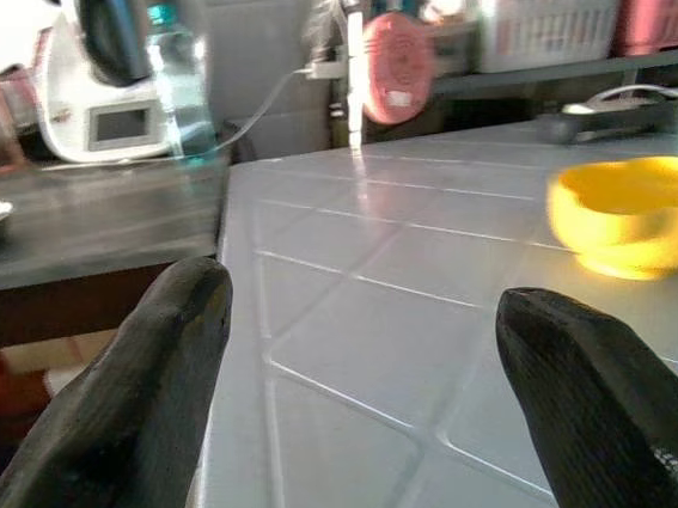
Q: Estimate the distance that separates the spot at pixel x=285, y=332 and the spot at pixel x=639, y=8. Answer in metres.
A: Around 0.858 metres
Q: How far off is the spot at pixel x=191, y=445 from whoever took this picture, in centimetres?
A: Around 7.6 centimetres
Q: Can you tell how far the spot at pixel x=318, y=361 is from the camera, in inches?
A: Around 10.6 inches
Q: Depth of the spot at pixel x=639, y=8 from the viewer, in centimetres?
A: Around 80.7 centimetres
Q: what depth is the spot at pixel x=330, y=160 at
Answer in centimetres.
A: Around 72.5 centimetres
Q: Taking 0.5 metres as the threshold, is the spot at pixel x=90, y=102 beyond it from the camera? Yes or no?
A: Yes
